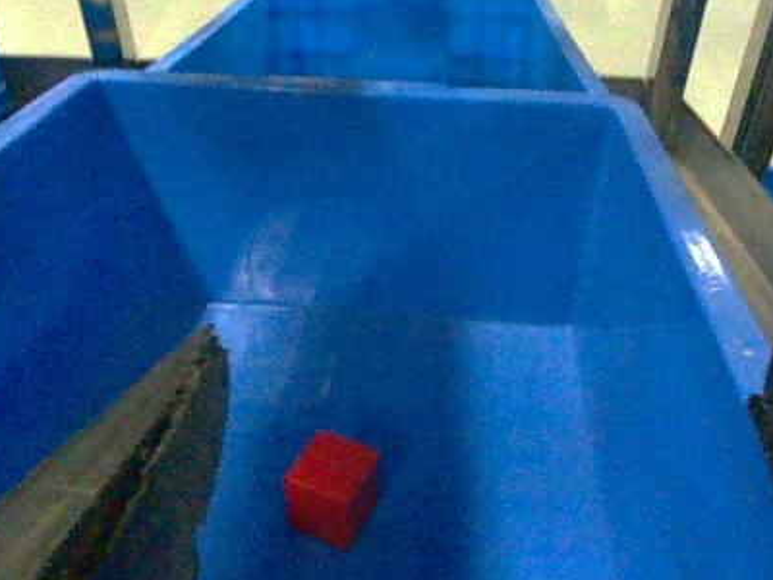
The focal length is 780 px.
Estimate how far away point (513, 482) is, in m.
0.422
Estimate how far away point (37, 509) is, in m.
0.068
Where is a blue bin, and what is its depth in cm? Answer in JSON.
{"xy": [478, 39], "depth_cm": 89.7}
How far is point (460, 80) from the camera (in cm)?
91.3
